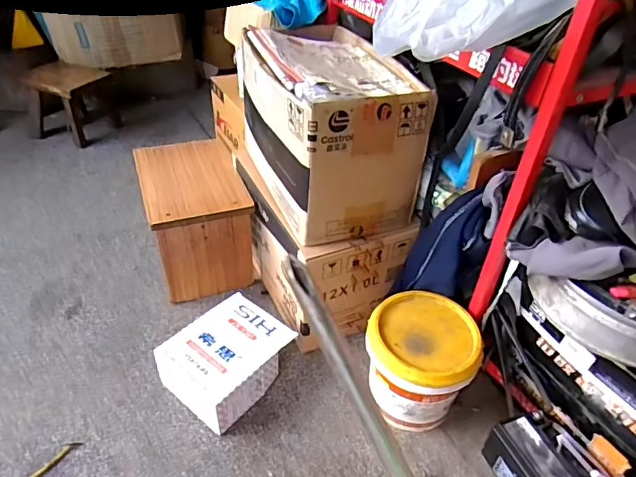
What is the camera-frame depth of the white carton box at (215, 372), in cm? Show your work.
Edges: (180, 401), (268, 312)
True size parallel to the image plane ≈ 22.1 cm
Size in the image = √((268 − 180)² + (401 − 312)²) = 125 px
Focal length ≈ 480 px
Depth = focal length × true size ÷ size in the image = 480 × 22.1 ÷ 125 = 84.9 cm
